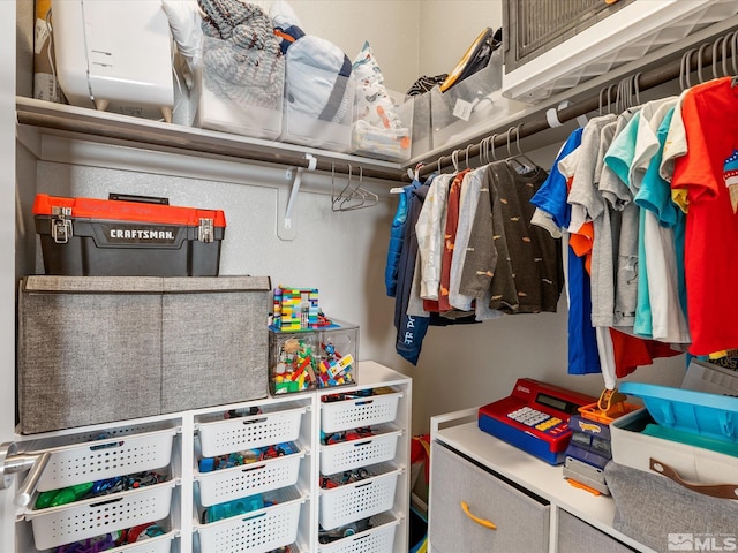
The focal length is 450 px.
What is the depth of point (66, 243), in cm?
112.4
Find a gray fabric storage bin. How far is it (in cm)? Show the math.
Location: (137, 347)
Edges: (17, 361), (266, 331)
Span in pixels = √((266 - 17)² + (361 - 331)²) = 251 px
Actual span ≈ 63.5 cm
Depth = focal length · actual span / span in pixels = 450 · 63.5 / 251 = 113.8 cm
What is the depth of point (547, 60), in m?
1.047
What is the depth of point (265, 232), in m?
1.691
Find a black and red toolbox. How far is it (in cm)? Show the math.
Location: (128, 237)
Edges: (36, 230), (220, 242)
Span in pixels = √((220 - 36)² + (242 - 230)²) = 184 px
Actual span ≈ 48.6 cm
Depth = focal length · actual span / span in pixels = 450 · 48.6 / 184 = 118.9 cm
